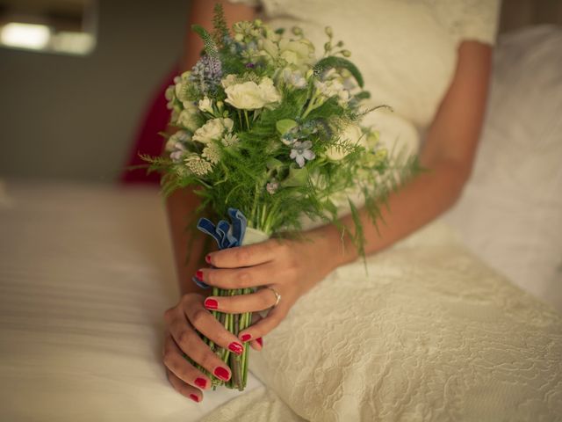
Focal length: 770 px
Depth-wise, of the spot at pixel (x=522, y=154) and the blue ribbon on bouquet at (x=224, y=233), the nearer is the blue ribbon on bouquet at (x=224, y=233).
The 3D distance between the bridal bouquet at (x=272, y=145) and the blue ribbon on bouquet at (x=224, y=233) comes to 122 millimeters.
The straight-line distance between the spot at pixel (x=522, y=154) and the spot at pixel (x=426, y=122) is 173 millimeters.
